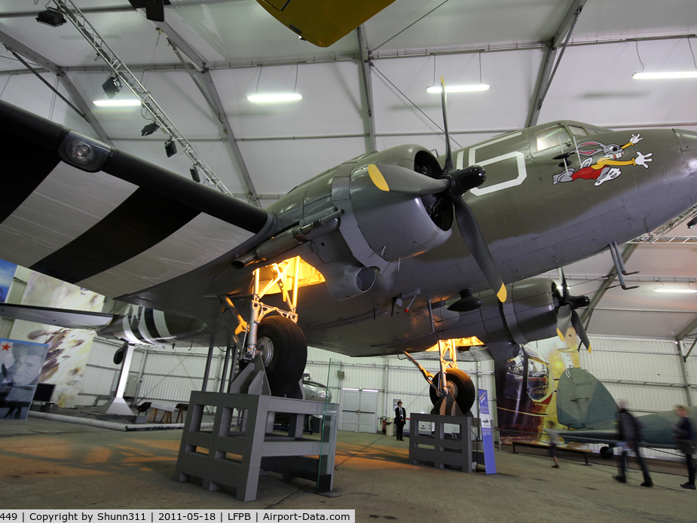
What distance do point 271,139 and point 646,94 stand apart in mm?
15606

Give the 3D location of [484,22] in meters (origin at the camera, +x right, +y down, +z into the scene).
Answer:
(4.72, -8.30, 12.95)

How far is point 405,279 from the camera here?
21.3 feet

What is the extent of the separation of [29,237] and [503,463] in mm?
12521

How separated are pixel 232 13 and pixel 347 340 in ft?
39.9

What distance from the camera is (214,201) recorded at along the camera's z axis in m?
5.28

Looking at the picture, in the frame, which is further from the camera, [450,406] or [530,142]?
[450,406]

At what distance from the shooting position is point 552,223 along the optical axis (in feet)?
17.5

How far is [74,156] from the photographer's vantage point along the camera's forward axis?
4464 mm

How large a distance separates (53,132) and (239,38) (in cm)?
1237

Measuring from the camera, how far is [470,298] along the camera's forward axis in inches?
259

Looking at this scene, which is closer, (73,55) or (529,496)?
(529,496)

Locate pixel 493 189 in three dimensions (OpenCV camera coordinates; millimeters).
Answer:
(2221, -1096, 5681)

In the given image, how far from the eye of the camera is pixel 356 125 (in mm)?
16919

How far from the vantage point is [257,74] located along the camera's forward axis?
51.4ft

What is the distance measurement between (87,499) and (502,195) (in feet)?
19.6

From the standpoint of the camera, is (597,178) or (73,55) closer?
(597,178)

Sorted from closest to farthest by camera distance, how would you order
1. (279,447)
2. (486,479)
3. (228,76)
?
(279,447) → (486,479) → (228,76)

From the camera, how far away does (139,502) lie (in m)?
3.40

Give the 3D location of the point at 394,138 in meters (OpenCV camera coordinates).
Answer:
(2.14, -5.69, 17.27)

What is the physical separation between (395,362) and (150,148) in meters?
20.5

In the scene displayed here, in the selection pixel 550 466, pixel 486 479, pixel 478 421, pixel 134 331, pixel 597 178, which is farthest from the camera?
pixel 134 331

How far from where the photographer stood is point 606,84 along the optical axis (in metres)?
14.1
